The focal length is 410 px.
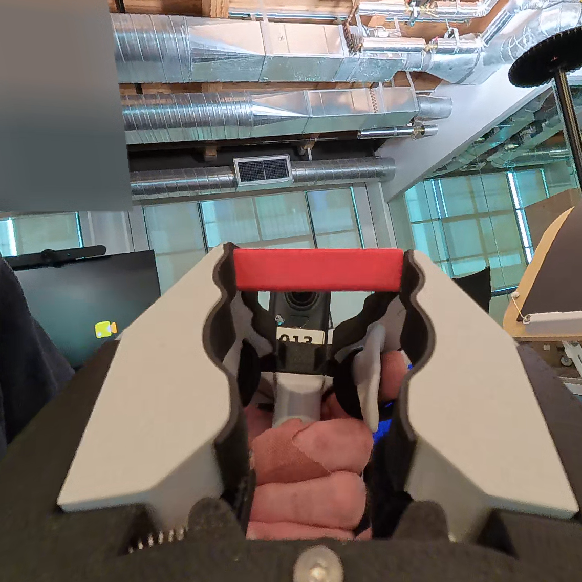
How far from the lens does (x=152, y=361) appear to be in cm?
8.8

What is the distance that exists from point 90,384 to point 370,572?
0.198ft

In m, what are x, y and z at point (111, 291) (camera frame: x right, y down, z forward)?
(-1.621, 0.003, 3.872)

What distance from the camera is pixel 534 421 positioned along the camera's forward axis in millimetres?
71

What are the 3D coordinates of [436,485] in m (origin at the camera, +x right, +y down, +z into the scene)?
(0.024, 0.032, 0.066)

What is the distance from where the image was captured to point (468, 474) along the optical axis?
2.48 inches

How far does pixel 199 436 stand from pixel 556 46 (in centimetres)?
230.8

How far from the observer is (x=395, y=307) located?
17.0cm

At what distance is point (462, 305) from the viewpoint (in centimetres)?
10.1

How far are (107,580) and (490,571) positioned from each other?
0.151 ft

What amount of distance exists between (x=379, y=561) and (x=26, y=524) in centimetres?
4.9

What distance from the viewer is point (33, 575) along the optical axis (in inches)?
2.15

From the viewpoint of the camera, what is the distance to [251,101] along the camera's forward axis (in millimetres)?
3605

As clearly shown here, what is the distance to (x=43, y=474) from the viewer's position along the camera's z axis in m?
0.07

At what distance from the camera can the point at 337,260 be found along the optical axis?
146 millimetres

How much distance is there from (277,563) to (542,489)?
0.136ft

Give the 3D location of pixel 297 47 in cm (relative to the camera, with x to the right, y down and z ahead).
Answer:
(6.0, -179.6, 304.1)
